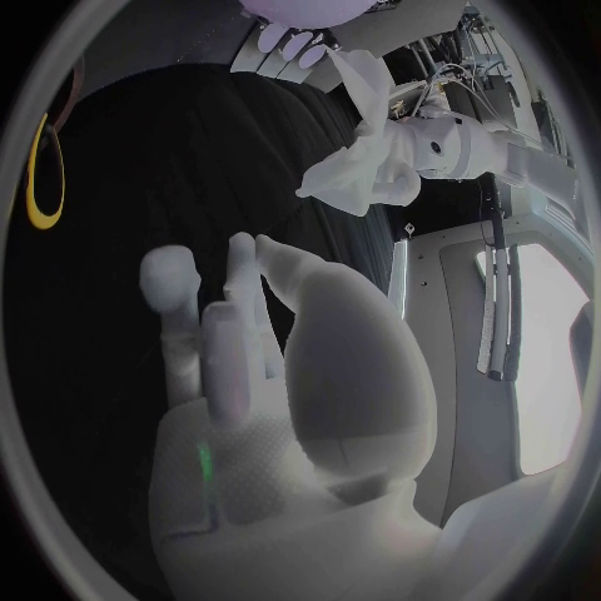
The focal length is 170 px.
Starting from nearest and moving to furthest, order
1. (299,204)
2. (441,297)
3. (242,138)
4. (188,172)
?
(188,172) < (242,138) < (299,204) < (441,297)

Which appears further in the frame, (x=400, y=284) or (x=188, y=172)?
(x=400, y=284)

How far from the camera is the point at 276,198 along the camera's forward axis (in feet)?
2.26

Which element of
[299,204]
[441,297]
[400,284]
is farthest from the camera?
[400,284]

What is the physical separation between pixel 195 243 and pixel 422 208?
10.182 feet

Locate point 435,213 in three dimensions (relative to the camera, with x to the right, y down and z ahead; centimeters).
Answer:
(227.4, -113.3, 205.7)

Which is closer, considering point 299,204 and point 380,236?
point 299,204

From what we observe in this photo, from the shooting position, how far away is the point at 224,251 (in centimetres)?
52.2

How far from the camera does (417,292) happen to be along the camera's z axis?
181.8 cm

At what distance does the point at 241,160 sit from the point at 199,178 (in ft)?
0.63

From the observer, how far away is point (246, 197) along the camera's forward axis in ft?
1.91

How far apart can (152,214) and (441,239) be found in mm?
3267

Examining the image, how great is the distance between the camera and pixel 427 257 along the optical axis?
6.700ft

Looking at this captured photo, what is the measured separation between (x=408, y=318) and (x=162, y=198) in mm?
2178

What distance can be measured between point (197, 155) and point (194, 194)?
0.412 ft

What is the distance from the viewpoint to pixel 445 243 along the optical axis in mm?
1940

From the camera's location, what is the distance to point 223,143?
1.658 feet

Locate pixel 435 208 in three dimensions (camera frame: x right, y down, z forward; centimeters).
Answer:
(224.3, -118.2, 201.2)

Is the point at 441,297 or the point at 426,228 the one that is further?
the point at 426,228

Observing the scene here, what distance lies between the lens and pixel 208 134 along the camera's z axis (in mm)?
458

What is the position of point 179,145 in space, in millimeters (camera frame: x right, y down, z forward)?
(-383, -408, 388)

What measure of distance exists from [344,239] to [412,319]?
47.49 inches

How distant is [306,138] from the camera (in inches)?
34.43
